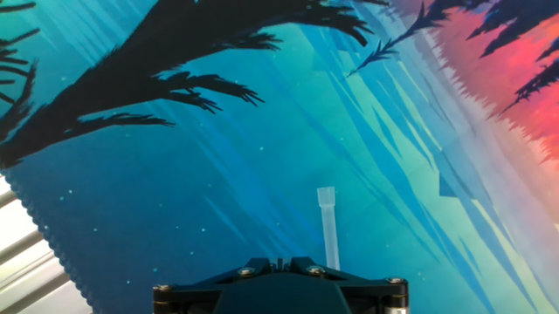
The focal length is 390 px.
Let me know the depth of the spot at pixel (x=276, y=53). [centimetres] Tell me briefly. 35.4 cm from the camera.
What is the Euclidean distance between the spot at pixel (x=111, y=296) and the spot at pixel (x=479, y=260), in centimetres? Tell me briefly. Roughly 31.4 cm.
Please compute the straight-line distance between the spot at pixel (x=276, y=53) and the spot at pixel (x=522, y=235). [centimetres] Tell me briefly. I'd say 27.3 cm.
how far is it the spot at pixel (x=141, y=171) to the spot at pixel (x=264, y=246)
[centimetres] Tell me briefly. ~12.2 cm
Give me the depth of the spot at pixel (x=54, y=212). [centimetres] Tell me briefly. That's 32.7 cm.
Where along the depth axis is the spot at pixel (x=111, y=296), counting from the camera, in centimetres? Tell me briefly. Roughly 32.4 cm.
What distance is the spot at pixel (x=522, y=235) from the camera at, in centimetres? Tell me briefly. It's roughly 35.3 cm from the lens.
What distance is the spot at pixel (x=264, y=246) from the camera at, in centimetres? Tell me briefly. Maybe 33.6 cm.
